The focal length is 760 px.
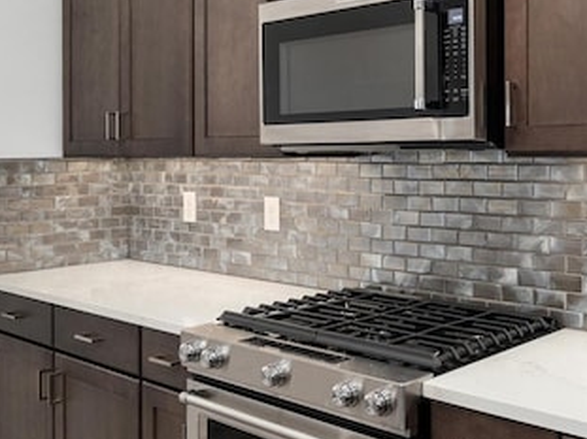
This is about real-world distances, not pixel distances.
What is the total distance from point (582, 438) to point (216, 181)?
6.72ft

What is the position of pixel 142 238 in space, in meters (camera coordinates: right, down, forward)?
(-0.68, 0.08, 3.59)

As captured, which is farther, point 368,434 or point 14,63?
point 14,63

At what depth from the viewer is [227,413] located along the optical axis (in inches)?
80.3

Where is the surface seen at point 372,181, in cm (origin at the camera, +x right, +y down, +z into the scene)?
(27, -13, 252)

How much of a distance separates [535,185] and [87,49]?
2.06 meters

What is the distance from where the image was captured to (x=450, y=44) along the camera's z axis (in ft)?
5.79

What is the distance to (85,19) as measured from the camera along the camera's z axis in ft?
10.8

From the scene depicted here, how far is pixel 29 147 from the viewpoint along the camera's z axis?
3357mm

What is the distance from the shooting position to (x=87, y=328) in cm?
270

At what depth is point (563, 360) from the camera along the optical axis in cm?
173

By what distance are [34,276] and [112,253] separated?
415mm

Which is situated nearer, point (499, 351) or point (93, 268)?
point (499, 351)

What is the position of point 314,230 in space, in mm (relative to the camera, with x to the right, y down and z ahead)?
(79, 39, 2751)

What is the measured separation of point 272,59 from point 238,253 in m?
1.04

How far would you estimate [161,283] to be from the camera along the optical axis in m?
3.00

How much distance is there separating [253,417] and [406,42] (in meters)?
1.02

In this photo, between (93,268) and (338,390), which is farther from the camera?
(93,268)

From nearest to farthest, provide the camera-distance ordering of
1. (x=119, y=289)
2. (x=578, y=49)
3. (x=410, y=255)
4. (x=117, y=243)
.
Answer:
1. (x=578, y=49)
2. (x=410, y=255)
3. (x=119, y=289)
4. (x=117, y=243)

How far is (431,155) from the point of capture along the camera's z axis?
2335 millimetres

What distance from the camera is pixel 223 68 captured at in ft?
8.59

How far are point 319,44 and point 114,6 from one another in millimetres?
1336

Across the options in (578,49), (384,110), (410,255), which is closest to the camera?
(578,49)
